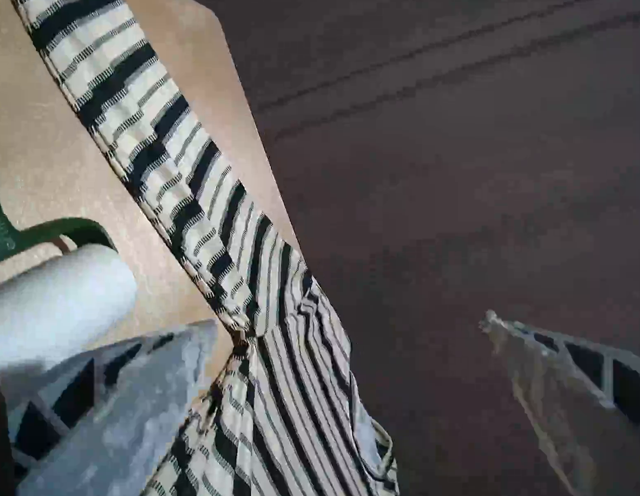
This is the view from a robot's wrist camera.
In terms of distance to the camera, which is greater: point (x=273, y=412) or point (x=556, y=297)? Point (x=556, y=297)
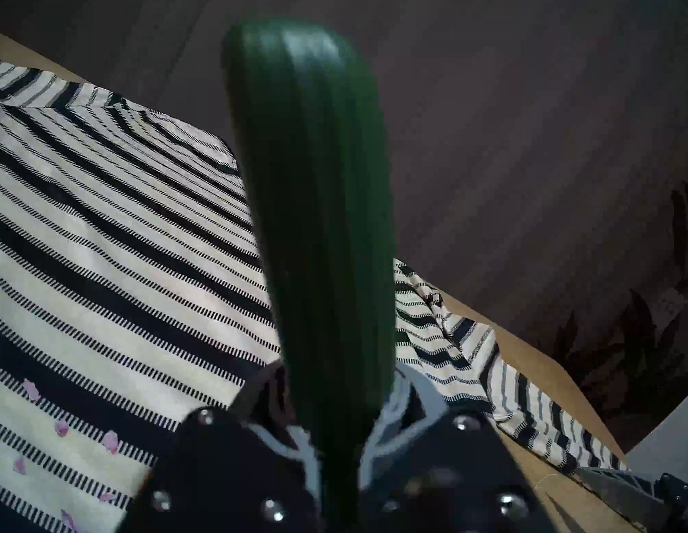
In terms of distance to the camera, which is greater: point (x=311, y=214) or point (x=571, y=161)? Point (x=571, y=161)
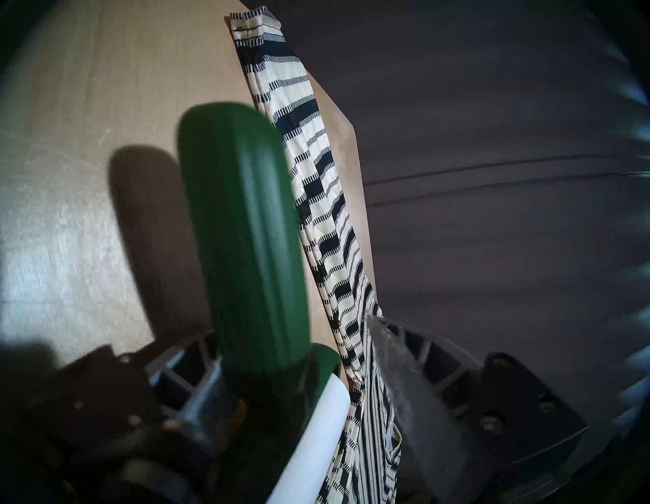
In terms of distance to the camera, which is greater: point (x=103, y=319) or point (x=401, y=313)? Point (x=401, y=313)
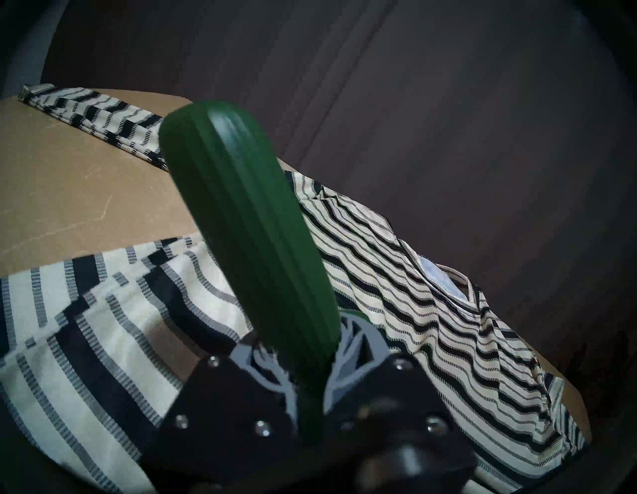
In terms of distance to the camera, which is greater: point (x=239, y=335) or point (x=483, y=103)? Point (x=483, y=103)
